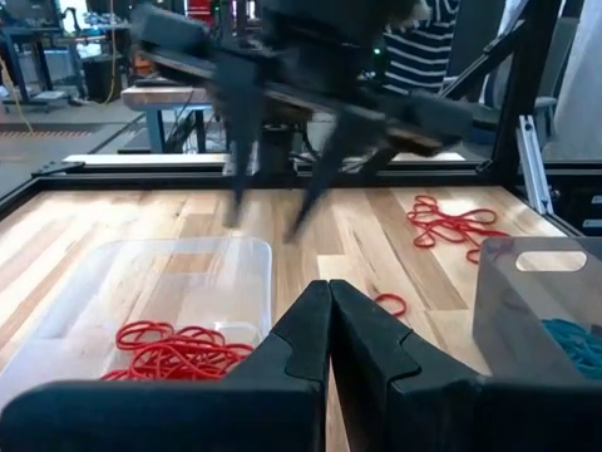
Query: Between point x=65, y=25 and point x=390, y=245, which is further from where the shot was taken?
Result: point x=65, y=25
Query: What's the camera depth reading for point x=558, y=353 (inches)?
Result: approximately 8.4 inches
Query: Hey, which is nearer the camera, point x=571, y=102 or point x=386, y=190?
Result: point x=386, y=190
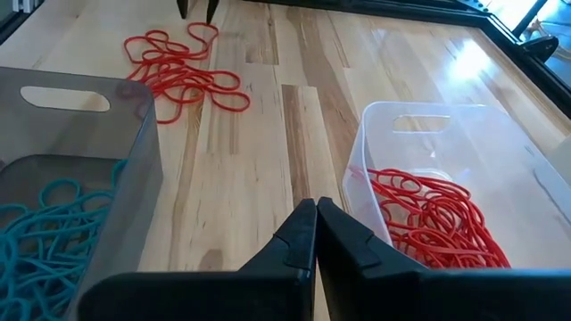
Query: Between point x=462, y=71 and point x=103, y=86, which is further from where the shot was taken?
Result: point x=462, y=71
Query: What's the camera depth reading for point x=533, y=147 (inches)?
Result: approximately 13.5 inches
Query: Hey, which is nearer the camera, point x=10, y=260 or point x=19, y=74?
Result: point x=10, y=260
